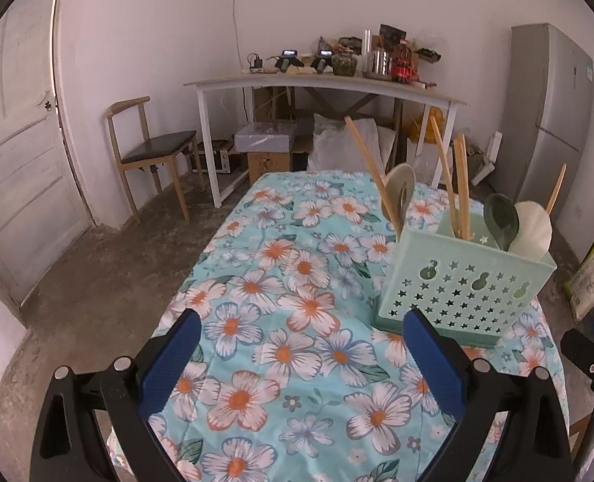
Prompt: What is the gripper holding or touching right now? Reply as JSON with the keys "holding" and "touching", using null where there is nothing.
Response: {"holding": null, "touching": null}

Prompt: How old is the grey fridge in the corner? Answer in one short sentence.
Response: The photo can't tell us how old the fridge is.

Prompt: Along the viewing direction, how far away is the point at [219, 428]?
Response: 17.4 cm

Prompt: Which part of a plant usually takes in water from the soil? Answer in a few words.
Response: The roots

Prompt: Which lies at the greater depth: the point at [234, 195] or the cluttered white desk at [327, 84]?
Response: the point at [234, 195]

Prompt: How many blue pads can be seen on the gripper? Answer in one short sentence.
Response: There are two blue pads on the gripper.

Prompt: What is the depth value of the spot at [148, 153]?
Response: 103.4 cm

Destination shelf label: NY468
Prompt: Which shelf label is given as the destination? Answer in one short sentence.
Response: The destination shelf label is NY468.

